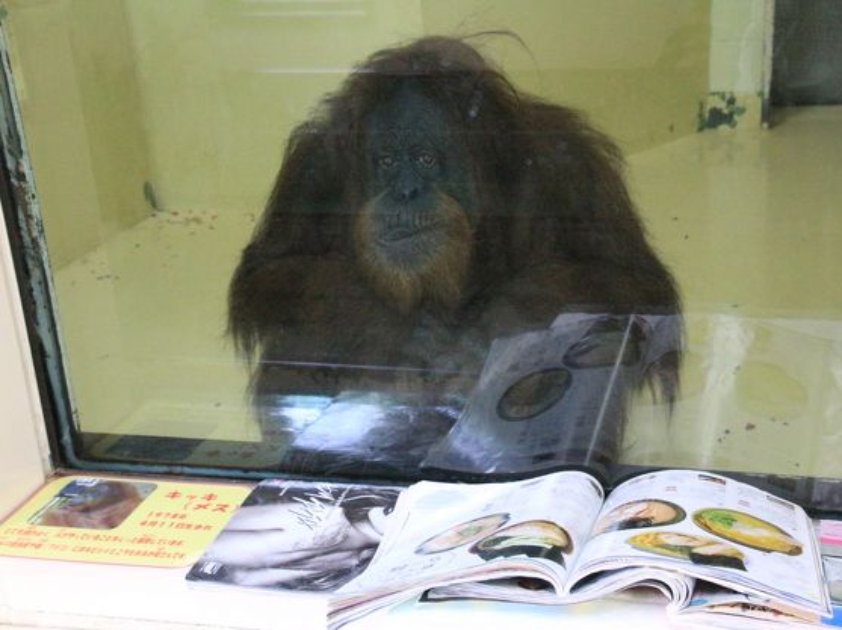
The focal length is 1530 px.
<question>Work out how far the open magazine at pixel <596, 547> is from the camera's viewpoint. In meters, please. Tell me briefly.</question>
<answer>1.32 metres from the camera.</answer>
<question>Please estimate the real-world length of the open magazine at pixel <596, 547>, taking its longest visible dimension. In meters, please. Tell me briefly.</question>
<answer>It's 0.38 metres long.</answer>
